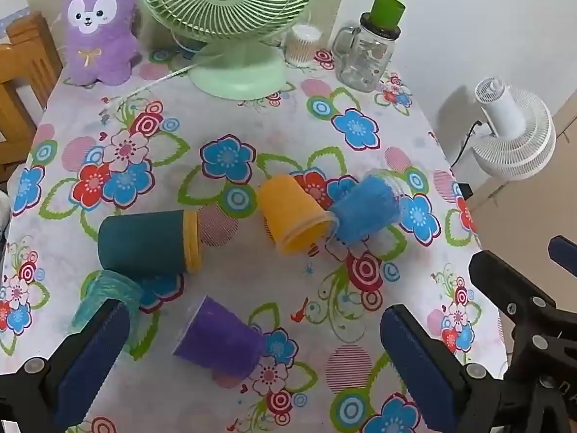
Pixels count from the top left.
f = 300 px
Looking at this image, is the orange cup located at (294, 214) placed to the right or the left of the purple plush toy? right
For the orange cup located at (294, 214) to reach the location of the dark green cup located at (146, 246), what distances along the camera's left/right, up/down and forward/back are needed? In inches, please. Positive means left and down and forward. [5.9, 1.3, -0.7]
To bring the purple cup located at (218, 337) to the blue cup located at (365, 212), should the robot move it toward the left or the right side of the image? right
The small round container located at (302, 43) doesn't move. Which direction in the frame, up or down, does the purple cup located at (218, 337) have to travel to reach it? up
